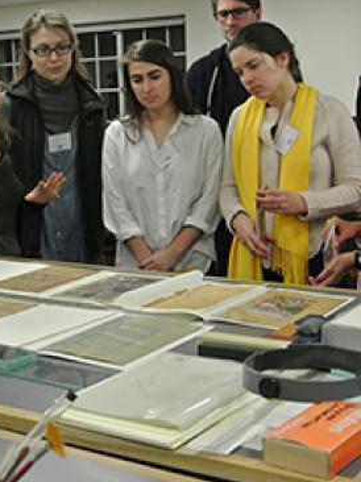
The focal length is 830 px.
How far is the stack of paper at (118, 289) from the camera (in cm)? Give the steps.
Opposite edges: (52, 297), (203, 275)
Physical span ≈ 32.9 cm
Span in the image = √((203 - 52)² + (297 - 275)²) = 153 px
Depth = focal length × physical span / span in the image = 830 × 32.9 / 153 = 178.5 cm
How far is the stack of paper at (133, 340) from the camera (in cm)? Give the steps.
Opposite edges: (44, 351), (202, 323)
Physical span ≈ 27.0 cm
Span in the image = √((202 - 44)² + (351 - 323)²) = 160 px
Depth = focal length × physical span / span in the image = 830 × 27.0 / 160 = 140.1 cm
